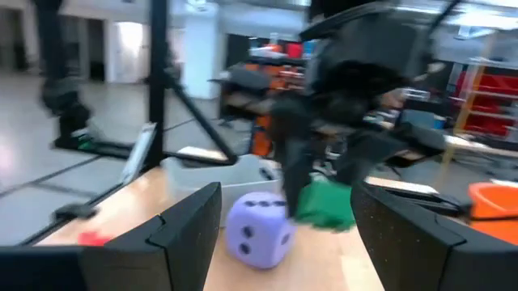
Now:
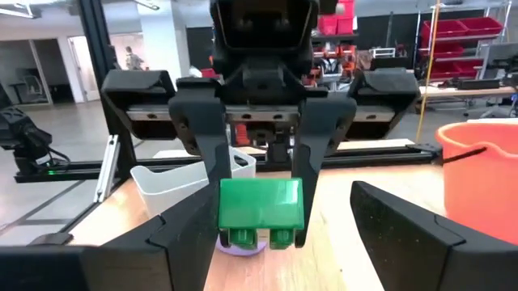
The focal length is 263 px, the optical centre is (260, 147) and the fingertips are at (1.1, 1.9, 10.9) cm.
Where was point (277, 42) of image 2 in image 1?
[366, 85]
